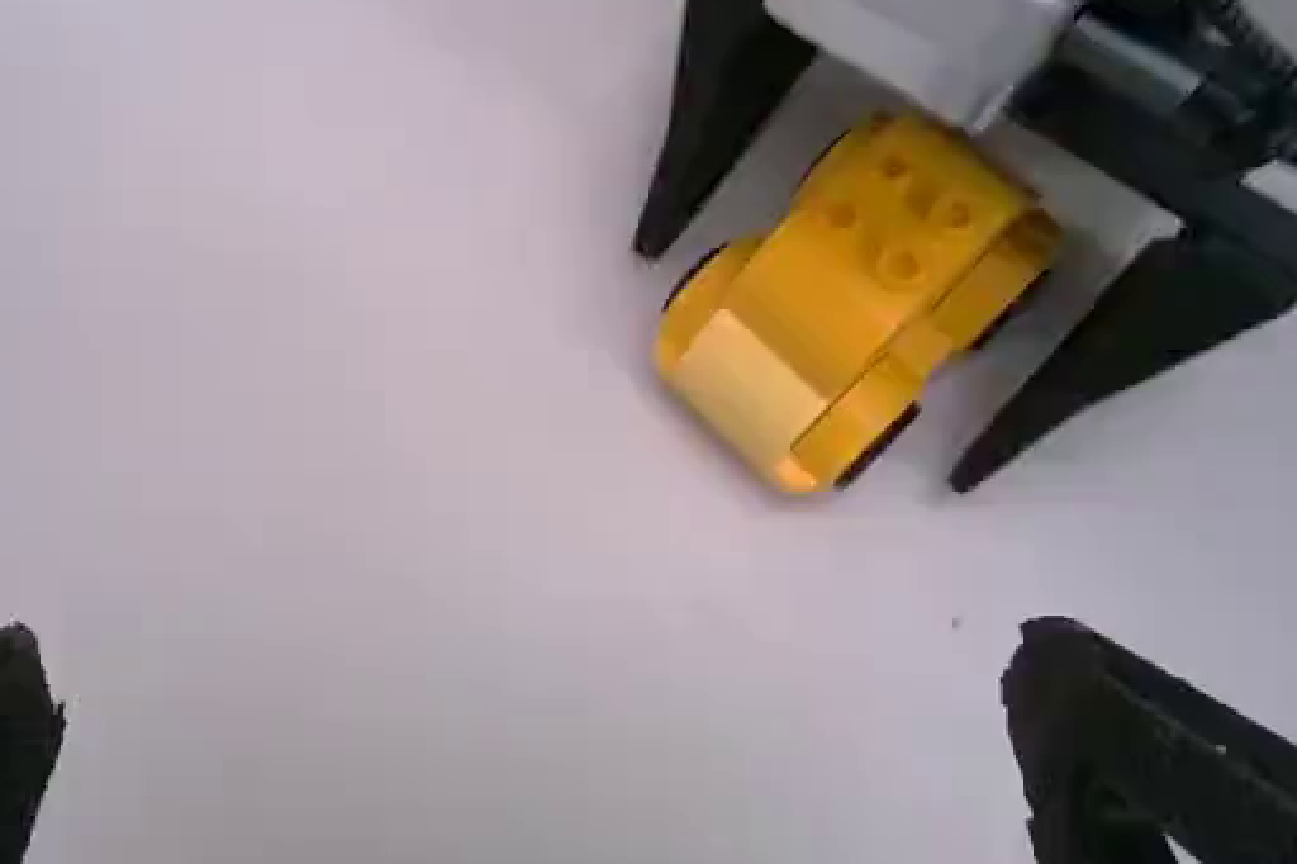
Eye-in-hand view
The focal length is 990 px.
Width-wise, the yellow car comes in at 47 mm.
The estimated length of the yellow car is 83 mm.
